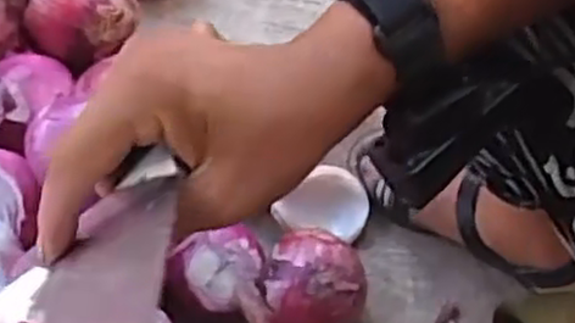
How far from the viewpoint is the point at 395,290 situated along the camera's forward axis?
741 millimetres

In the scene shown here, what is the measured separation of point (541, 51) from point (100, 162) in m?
0.213

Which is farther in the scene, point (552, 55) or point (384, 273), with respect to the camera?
point (384, 273)

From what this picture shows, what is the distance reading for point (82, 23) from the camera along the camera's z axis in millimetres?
778

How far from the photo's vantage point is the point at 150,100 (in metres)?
0.312

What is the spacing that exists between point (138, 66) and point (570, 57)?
20.8 cm

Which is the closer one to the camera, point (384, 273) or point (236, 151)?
point (236, 151)

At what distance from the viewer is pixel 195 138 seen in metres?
0.318

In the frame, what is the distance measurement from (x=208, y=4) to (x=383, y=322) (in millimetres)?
352

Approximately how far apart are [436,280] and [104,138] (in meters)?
0.478

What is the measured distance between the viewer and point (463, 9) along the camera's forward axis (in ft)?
1.153

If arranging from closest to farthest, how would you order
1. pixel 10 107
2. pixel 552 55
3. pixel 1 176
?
1. pixel 552 55
2. pixel 1 176
3. pixel 10 107

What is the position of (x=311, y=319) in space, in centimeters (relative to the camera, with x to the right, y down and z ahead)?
(1.9, 12.3, 67.6)

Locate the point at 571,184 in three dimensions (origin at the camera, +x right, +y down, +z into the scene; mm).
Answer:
(149, 12, 445)

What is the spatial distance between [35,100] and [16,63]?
0.143 feet

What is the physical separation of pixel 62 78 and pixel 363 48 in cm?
47.9

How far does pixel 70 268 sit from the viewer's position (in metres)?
0.319

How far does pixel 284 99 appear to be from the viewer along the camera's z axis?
32.8 cm

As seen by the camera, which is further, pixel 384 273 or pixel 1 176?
pixel 384 273

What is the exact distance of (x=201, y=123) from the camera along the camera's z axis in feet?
1.037

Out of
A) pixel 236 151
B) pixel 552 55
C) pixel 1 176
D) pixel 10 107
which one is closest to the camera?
pixel 236 151

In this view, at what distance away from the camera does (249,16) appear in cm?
84.6

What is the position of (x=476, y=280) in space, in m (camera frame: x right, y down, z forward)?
(0.161, 0.102, 0.729)
